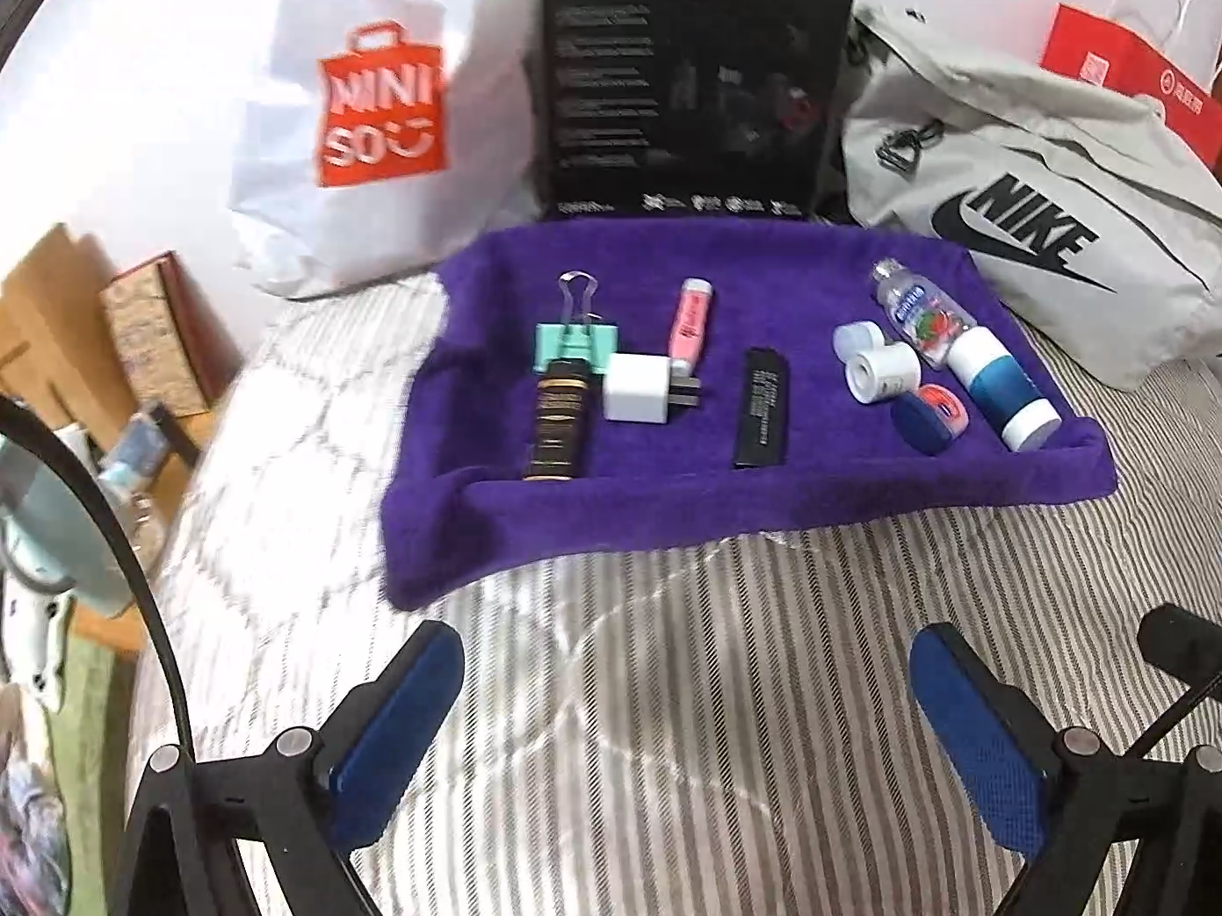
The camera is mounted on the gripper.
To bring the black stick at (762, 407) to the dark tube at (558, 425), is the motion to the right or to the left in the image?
Left
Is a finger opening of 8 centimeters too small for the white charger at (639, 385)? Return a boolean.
False
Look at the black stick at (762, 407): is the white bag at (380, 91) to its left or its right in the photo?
Left
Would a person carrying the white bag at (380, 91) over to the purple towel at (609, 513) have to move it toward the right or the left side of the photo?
Right
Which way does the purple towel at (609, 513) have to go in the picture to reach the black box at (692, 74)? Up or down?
Up
